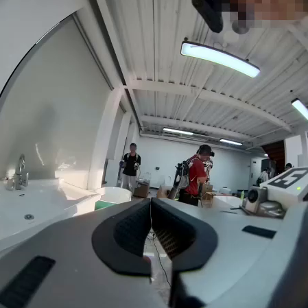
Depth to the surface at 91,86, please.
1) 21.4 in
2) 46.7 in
2)
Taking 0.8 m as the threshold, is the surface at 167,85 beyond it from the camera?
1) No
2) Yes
2)
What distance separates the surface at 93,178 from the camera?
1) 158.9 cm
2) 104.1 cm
1)
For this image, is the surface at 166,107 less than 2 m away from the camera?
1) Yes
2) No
2)
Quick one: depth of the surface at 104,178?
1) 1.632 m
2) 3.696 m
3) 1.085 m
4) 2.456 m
4)
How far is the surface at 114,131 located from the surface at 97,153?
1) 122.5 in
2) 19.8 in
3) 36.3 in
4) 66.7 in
3)
